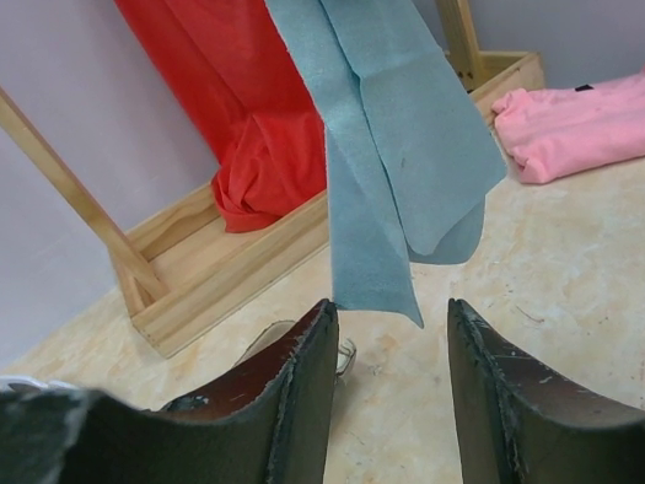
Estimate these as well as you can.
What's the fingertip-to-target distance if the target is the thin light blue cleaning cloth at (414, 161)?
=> About 4.6 cm.
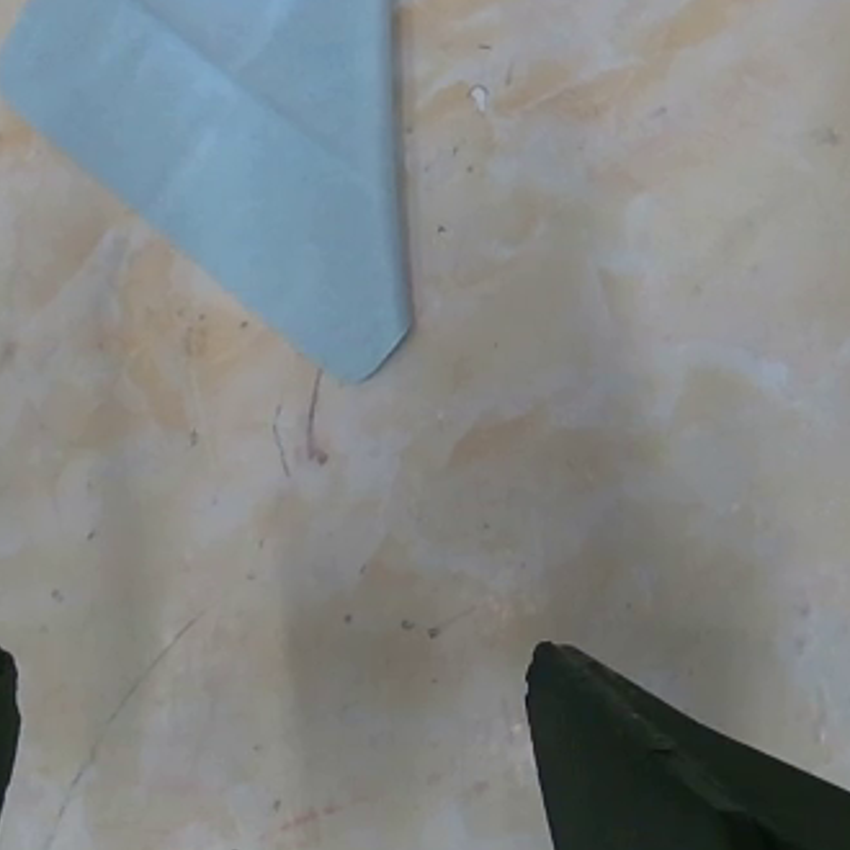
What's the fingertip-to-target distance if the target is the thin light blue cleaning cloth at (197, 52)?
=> About 15.2 cm.
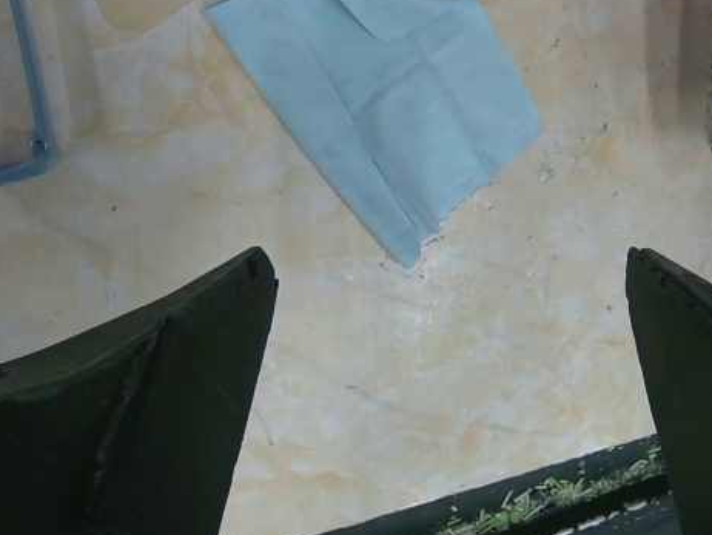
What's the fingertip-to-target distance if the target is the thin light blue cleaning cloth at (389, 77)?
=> About 14.0 cm.
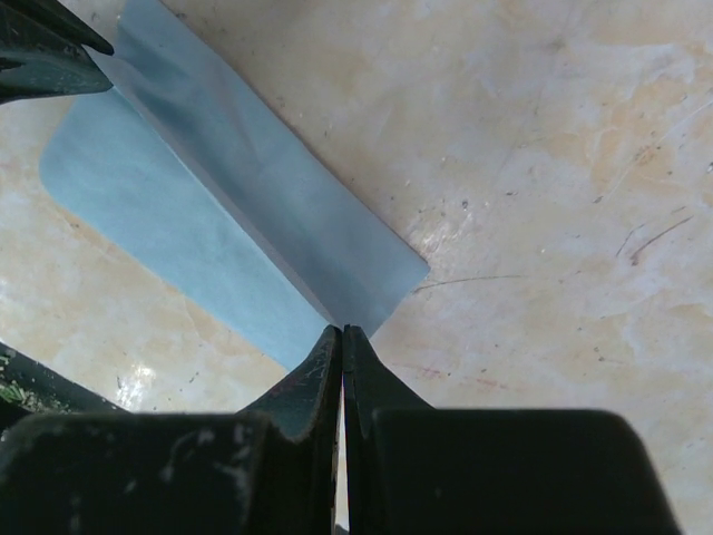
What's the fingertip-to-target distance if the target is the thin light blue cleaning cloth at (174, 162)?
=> About 8.7 cm.
